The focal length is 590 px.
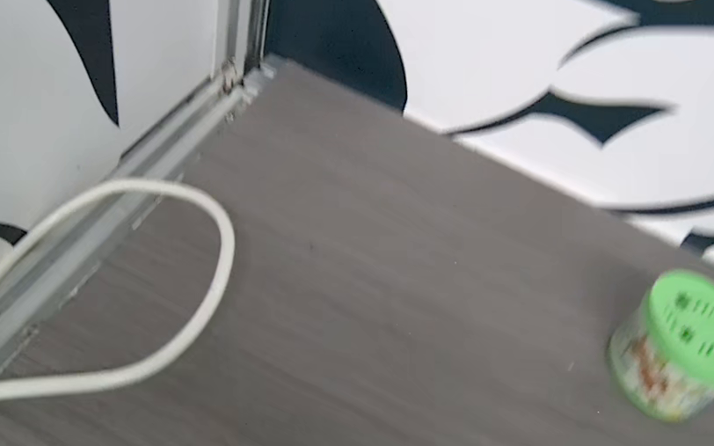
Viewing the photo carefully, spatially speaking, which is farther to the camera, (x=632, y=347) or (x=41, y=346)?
(x=632, y=347)

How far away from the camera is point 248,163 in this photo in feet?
1.33

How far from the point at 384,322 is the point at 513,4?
24.4 centimetres

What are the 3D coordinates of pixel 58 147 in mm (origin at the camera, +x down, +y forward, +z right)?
(-44, 373, -186)

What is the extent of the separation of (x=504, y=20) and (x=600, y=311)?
8.30 inches

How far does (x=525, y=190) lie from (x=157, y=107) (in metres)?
0.29

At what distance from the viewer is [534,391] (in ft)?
1.10

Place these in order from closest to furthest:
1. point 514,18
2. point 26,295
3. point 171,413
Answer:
point 171,413
point 26,295
point 514,18

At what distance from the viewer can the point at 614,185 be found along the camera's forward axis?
0.49m

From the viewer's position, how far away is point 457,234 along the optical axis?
408 millimetres

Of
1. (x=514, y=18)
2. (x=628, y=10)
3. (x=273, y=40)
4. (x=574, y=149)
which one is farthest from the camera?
(x=273, y=40)

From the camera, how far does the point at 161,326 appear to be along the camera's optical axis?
1.010ft

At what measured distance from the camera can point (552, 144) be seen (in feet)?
1.59

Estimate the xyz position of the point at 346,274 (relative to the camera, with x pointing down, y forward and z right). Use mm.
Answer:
(30, 361, -5)

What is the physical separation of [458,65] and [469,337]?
0.22 m

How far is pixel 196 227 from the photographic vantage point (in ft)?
1.17

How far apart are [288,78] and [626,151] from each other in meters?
0.28

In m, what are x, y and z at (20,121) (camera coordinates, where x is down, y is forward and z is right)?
(-0.053, 0.339, -0.190)

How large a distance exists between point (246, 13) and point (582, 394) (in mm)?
366

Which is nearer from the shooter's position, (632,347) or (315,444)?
(315,444)

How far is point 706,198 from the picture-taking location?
0.47 metres

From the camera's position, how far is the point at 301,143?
43.2 centimetres

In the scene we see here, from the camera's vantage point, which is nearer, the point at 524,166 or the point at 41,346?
the point at 41,346
